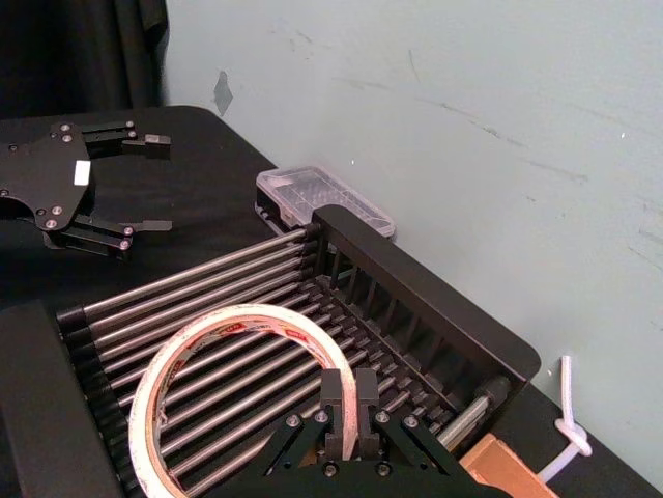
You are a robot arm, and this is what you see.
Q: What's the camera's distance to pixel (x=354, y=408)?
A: 17.5 cm
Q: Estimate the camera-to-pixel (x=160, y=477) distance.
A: 16.0 cm
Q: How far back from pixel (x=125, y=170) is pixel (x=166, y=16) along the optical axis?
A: 27.3 cm
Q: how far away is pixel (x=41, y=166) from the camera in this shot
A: 26.5 cm
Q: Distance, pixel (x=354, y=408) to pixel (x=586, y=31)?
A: 27.7 cm
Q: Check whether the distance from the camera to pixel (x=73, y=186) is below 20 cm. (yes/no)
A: No
